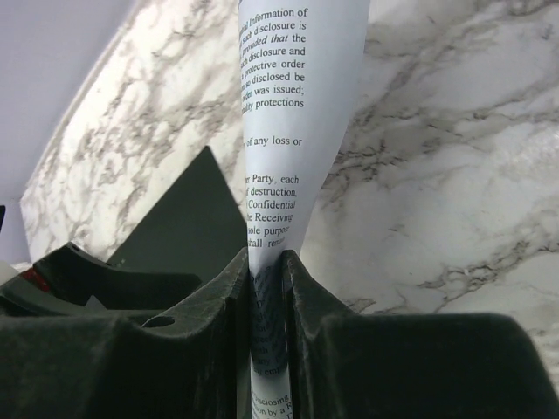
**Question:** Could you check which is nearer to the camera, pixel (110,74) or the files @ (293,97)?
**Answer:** files @ (293,97)

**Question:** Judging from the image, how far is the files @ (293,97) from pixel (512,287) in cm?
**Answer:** 21.4

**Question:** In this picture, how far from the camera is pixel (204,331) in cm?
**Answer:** 6.2

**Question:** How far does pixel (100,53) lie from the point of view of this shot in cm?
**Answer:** 58.2

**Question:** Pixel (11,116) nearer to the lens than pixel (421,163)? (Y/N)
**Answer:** N.

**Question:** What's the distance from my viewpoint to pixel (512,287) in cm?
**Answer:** 23.5

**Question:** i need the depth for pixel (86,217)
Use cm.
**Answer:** 63.4

